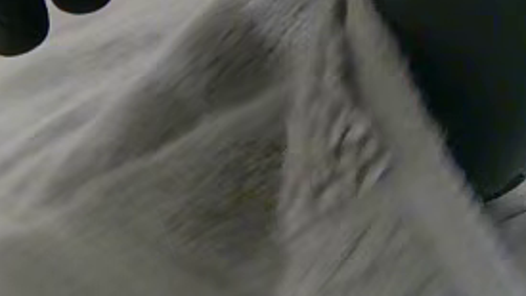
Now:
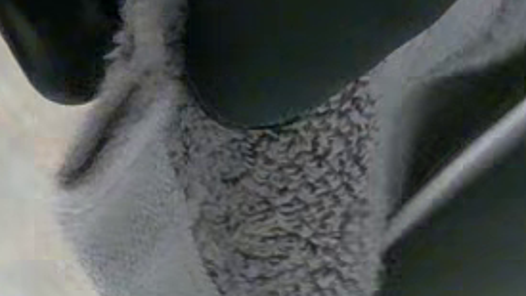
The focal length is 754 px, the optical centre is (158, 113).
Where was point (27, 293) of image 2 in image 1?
out of view
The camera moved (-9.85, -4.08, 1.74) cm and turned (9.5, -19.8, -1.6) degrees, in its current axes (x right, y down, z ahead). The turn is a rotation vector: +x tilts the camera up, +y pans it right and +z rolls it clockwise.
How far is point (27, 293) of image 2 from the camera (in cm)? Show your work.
Same point in image 1: out of view, so can't triangulate
Estimated depth ≈ 62.3 cm
